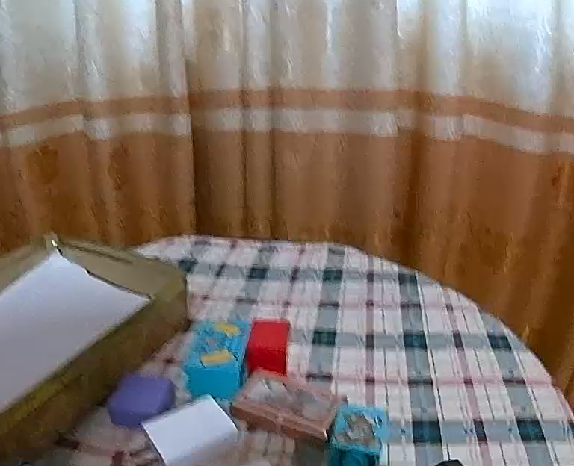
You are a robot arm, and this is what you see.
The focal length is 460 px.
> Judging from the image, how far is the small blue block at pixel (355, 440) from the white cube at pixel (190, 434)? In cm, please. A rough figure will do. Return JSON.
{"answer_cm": 10}
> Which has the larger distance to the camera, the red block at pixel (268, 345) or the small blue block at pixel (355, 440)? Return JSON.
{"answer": "red block"}
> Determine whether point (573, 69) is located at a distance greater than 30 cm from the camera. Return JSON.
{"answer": true}
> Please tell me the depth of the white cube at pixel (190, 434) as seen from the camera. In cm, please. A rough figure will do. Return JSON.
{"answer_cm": 26}
